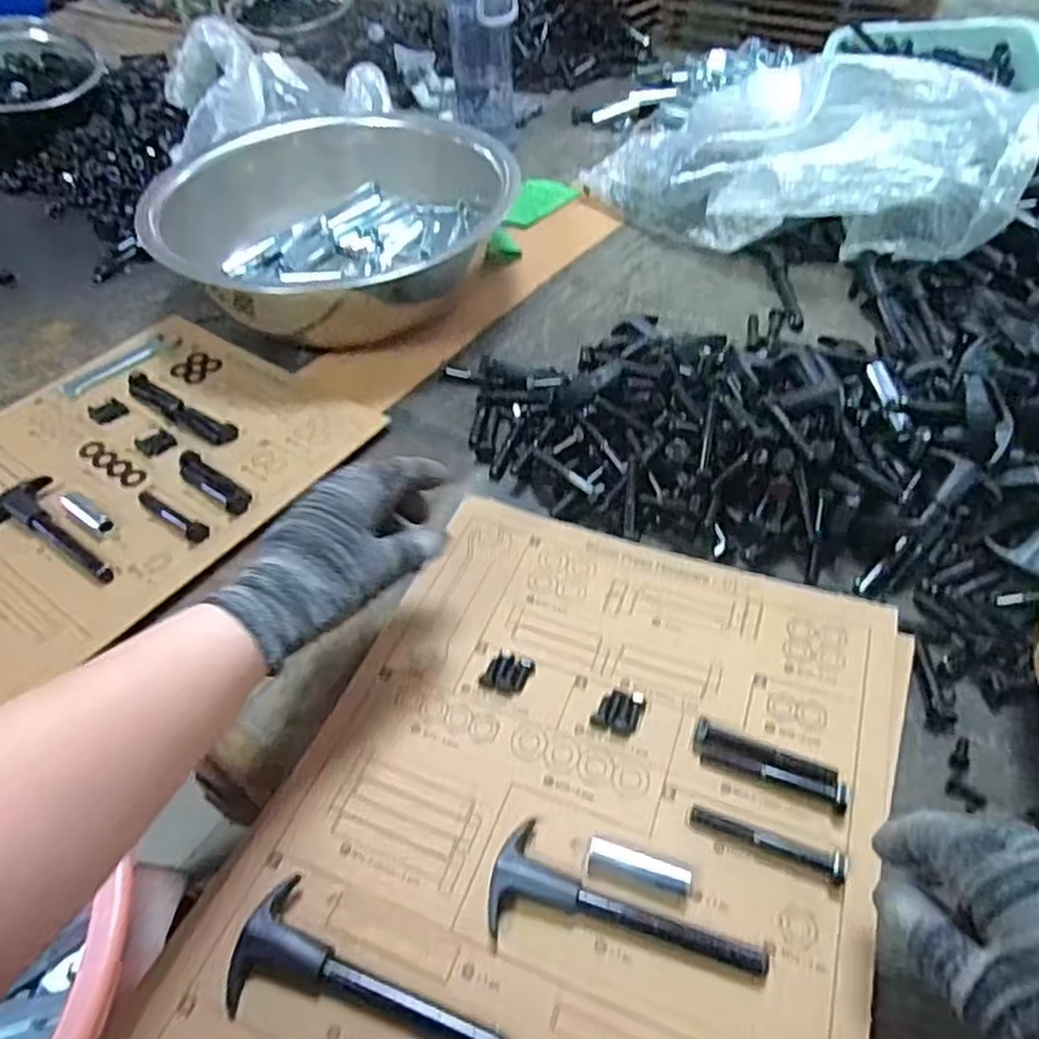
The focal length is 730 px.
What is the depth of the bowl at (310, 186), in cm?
73.6
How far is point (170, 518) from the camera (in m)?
0.532
